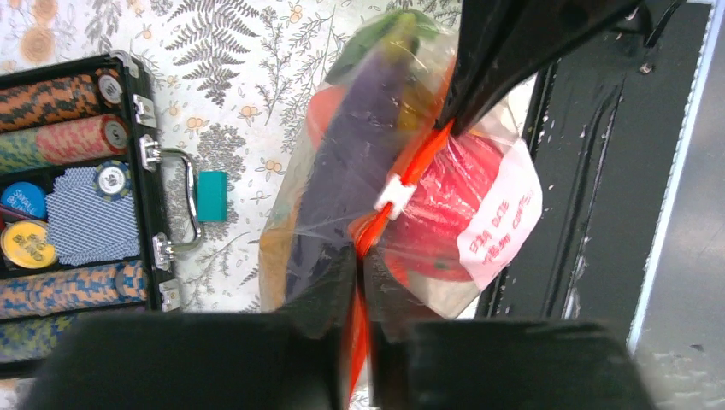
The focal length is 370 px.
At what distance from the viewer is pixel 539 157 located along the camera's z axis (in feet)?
1.135

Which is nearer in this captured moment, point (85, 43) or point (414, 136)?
point (414, 136)

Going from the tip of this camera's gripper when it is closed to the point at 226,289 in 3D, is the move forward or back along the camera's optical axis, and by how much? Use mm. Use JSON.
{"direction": "forward", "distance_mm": 225}

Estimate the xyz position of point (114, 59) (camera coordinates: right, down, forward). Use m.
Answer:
(-0.243, -0.145, 0.353)

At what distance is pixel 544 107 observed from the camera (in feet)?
1.135

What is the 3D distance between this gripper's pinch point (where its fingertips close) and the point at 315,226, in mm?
24

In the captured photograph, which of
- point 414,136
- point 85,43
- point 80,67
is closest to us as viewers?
point 414,136

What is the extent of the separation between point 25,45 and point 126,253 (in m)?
0.266

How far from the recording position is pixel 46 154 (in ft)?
1.145

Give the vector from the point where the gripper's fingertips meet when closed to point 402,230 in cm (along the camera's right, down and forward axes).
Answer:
(1.8, -1.0, 0.6)

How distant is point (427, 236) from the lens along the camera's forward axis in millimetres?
157

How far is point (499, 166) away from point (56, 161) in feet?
1.349

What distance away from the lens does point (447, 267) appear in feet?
0.532

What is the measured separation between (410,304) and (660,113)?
1.227 feet

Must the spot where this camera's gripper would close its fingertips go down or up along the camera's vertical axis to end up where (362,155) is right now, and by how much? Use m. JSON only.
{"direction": "up", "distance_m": 0.041}

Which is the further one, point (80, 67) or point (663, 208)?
point (80, 67)

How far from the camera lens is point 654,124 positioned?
33.3 centimetres

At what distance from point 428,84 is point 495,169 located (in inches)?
1.89

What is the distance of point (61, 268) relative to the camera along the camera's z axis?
0.368 m

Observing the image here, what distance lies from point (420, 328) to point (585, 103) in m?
0.383

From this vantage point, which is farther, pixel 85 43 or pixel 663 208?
pixel 85 43

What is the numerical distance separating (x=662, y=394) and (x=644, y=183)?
19.2 cm

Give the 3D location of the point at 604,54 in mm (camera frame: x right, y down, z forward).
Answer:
(223, -144, 338)

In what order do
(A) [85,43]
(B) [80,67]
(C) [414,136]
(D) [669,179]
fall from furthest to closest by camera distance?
(A) [85,43] → (B) [80,67] → (D) [669,179] → (C) [414,136]

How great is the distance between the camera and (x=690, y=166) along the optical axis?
1.084 feet

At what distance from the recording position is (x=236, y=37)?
0.377 m

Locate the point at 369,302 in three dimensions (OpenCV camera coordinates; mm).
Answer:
(1, 23, 89)
